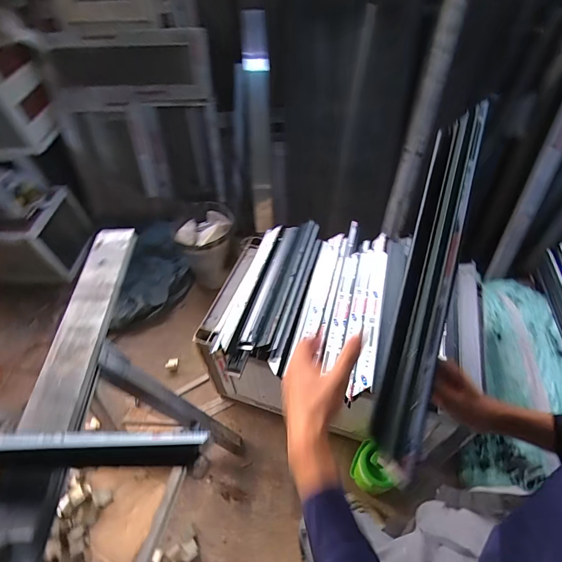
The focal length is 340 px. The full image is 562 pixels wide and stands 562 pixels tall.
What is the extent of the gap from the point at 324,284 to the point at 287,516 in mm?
827

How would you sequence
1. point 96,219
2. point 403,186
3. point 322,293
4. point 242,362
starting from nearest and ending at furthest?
point 242,362
point 322,293
point 403,186
point 96,219

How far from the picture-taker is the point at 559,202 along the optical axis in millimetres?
1497

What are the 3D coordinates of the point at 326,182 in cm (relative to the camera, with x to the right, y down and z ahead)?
(26.6, -57.9, 200.8)

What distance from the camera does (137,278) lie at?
5.552 feet

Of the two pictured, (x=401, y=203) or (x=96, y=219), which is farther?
(x=96, y=219)

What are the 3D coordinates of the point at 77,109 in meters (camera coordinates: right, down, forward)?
(-0.867, -0.731, 1.455)

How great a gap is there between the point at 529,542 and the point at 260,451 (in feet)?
3.650

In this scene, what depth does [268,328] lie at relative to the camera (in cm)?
104.8

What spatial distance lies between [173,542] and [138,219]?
5.083ft

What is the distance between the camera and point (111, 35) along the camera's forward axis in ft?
3.745

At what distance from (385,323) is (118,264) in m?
0.775

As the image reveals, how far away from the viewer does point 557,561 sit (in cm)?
27.3

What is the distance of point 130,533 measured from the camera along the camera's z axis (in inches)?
48.83

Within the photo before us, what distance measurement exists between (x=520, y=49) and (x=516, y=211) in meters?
0.613

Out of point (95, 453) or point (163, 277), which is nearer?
point (95, 453)

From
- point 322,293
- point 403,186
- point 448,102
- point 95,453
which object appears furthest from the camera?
point 403,186

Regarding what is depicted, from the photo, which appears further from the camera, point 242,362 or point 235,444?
point 235,444

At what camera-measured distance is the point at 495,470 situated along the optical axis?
3.503 ft

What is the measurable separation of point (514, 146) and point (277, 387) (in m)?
1.351

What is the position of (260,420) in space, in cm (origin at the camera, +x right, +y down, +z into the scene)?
(-8.5, 56.4, 137.8)

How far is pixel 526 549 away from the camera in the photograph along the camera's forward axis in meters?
0.328

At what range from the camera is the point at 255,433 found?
1.350m
